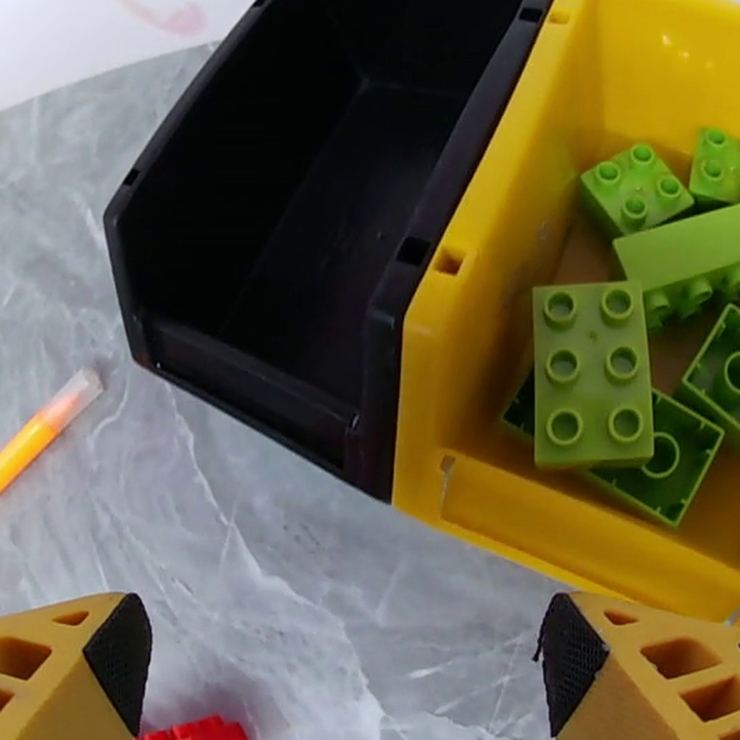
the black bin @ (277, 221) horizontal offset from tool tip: left 3.0 cm
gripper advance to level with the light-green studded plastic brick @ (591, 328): 7.0 cm
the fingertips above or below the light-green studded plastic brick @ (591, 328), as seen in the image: below
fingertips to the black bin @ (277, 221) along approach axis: 19.2 cm
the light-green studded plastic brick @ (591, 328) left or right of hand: right
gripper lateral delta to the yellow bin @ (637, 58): right 10.2 cm
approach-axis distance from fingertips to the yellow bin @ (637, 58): 13.5 cm
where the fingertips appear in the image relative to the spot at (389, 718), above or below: above
